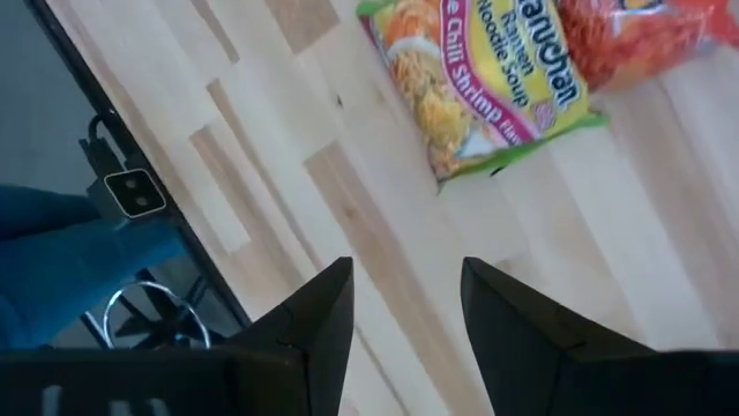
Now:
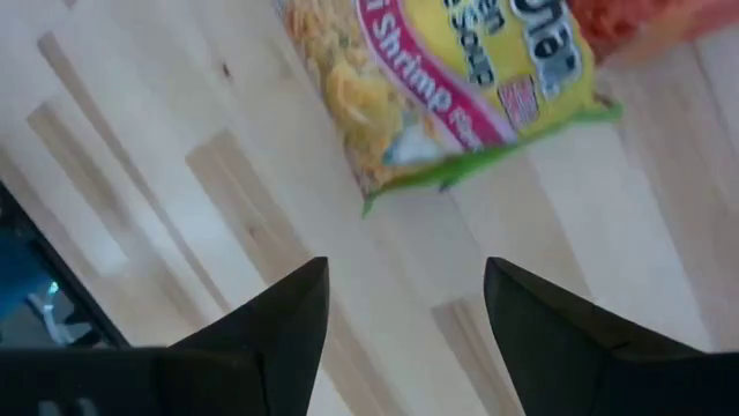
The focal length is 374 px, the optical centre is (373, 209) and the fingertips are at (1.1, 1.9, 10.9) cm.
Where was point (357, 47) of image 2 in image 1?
[441, 85]
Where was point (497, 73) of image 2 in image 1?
[530, 98]
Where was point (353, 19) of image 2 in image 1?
[439, 68]
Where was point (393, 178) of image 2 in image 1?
[460, 167]
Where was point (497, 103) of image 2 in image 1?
[529, 116]
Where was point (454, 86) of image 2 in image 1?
[503, 106]
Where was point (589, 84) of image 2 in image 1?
[585, 104]
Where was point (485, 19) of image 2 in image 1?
[522, 67]
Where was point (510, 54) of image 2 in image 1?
[537, 87]
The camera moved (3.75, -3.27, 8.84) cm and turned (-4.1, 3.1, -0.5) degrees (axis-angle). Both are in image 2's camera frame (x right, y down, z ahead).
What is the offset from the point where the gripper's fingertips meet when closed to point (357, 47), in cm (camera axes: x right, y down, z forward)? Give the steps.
Match in image 1: (441, 85)
Lens distortion: small
With the camera's turn undone = (441, 85) rotated by (4.1, -3.1, 0.5) degrees = (423, 56)
Disparity in x = 423 - 357 = 66 px
Pixels from centre = 423 - 373 = 50 px
Depth = (focal length * move right - pixels from centre * move ahead) / disparity = (374 * 3.75 - 50 * 8.84) / 66 = (1402.5 - 442) / 66 = 960.5 / 66 = 14.6 cm
Right of the camera = (x - centre x) * depth / focal length = (357 - 373) * 14.6 / 374 = -0.6 cm
Down from the camera = (y - centre y) * depth / focal length = (47 - 209) * 14.6 / 374 = -6.3 cm
From the fingertips = (right, down, depth) - fingertips = (-0.6, -6.3, 14.6) - (1.1, 1.9, 10.9) = (-1.7, -8.2, 3.7) cm
Is that point where the fingertips would close? no
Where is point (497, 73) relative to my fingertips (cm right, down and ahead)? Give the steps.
Match in image 1: (530, 98)
Lens distortion: small
With the camera's turn undone = (530, 98) rotated by (4.1, -3.1, 0.5) degrees = (511, 72)
Disparity in x = 511 - 497 = 14 px
Pixels from centre = 511 - 373 = 138 px
Depth = (focal length * move right - pixels from centre * move ahead) / disparity = (374 * 3.75 - 138 * 8.84) / 14 = (1402.5 - 1219.92) / 14 = 182.58 / 14 = 13.0 cm
Right of the camera = (x - centre x) * depth / focal length = (497 - 373) * 13.0 / 374 = 4.3 cm
Down from the camera = (y - centre y) * depth / focal length = (73 - 209) * 13.0 / 374 = -4.7 cm
From the fingertips = (right, down, depth) - fingertips = (4.3, -4.7, 13.0) - (1.1, 1.9, 10.9) = (3.2, -6.6, 2.1) cm
Is that point where the fingertips would close? no
